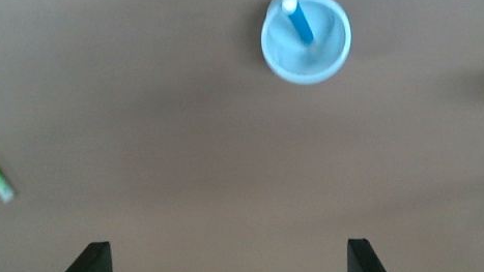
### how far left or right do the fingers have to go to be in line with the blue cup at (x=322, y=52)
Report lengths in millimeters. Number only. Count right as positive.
+91

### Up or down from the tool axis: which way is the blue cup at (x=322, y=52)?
up

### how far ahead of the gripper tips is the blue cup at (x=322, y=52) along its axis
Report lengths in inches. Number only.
12.4

